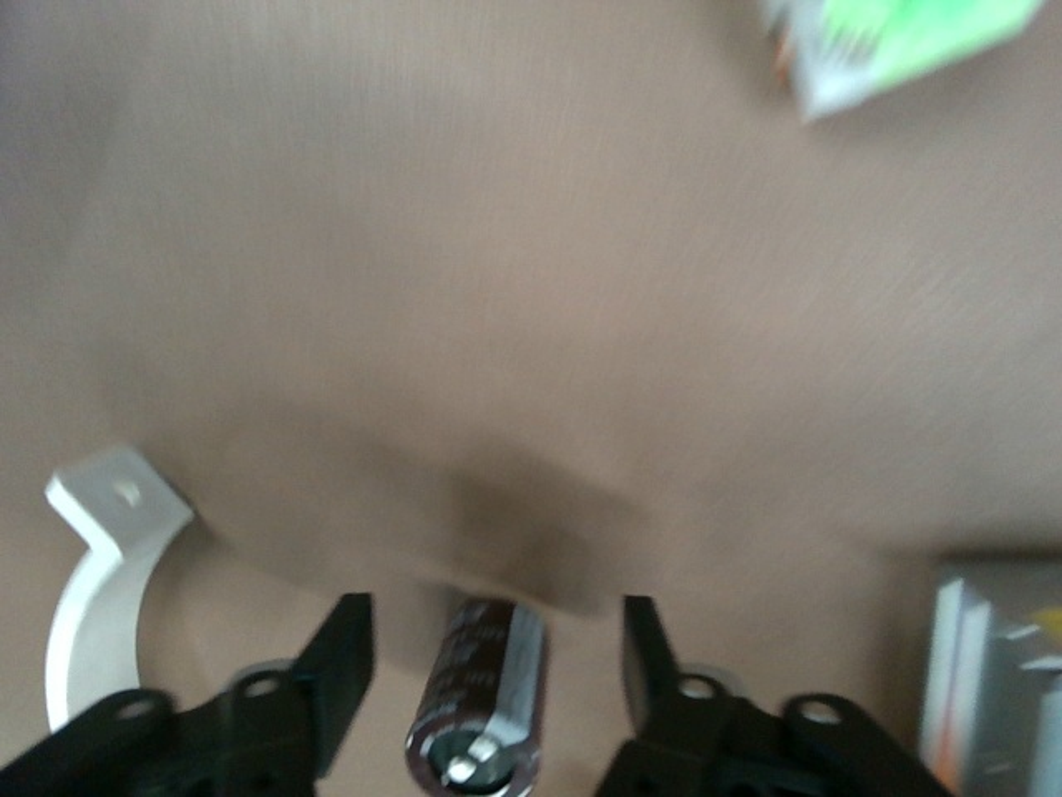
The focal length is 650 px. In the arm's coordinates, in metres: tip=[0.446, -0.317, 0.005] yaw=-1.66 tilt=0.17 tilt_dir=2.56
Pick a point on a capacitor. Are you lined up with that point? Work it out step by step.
Capacitor: at (483, 706)
Going straight down, the gripper lands at: (495, 648)
Gap right in the image ~ 0.001 m
Gap up in the image ~ 0.002 m
Image right, in the arm's axes = (cos(yaw), sin(yaw)) = (cos(-1.66), sin(-1.66)) = (-0.089, -0.996)
Image up, in the arm's axes = (-sin(yaw), cos(yaw)) = (0.996, -0.089)
Move = gap right * image right + gap up * image up = 0.001 * (-0.089, -0.996) + 0.002 * (0.996, -0.089) = (0.002, -0.001) m
New position = tip + move = (0.446, -0.317) + (0.002, -0.001) = (0.448, -0.318) m
Distance to move = sqrt(0.002**2 + (-0.001)**2) = 0.002 m
Lined up (within 0.02 m)? 0.002 < 0.02, so yes
